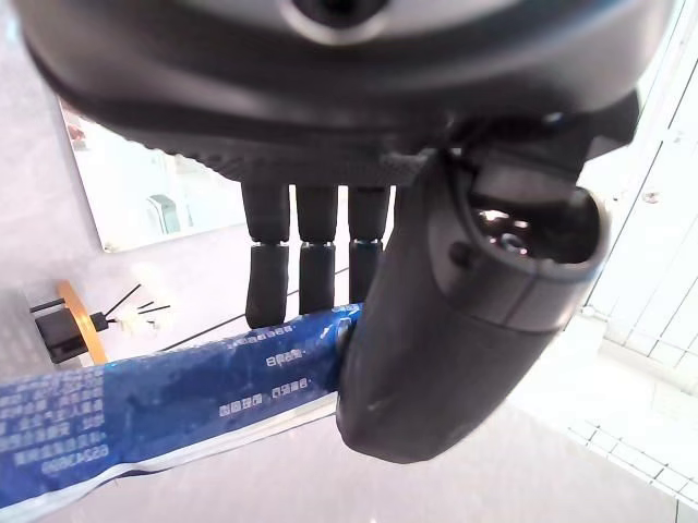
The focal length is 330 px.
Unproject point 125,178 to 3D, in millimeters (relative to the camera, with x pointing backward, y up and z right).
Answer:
(-463, 139, -320)

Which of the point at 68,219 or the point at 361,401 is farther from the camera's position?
the point at 68,219

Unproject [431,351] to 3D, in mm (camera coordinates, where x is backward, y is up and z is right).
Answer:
(-60, -14, 15)

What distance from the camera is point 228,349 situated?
3.97 inches

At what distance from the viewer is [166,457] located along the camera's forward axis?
0.286 ft

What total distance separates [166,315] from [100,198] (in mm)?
228

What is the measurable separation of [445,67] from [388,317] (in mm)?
41

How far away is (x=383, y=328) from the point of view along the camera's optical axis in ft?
0.213

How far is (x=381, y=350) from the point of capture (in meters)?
0.067

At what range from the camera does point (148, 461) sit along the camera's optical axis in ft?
0.279

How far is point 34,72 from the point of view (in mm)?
356

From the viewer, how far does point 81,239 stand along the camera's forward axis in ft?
1.471

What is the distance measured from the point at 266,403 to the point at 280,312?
0.042m

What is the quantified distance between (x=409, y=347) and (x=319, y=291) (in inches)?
3.25

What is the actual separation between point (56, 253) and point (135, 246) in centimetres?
9.5

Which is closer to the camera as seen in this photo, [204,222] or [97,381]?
[97,381]

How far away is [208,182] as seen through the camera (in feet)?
1.832

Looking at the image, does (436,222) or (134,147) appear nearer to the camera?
(436,222)

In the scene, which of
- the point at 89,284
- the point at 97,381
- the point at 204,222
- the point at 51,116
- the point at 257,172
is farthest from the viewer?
the point at 204,222

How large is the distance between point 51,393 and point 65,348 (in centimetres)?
42.0

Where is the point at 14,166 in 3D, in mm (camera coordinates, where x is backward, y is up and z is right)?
(-373, 129, -393)

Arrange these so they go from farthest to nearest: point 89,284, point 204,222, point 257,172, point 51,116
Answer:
point 204,222, point 89,284, point 51,116, point 257,172

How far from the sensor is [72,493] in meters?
0.075
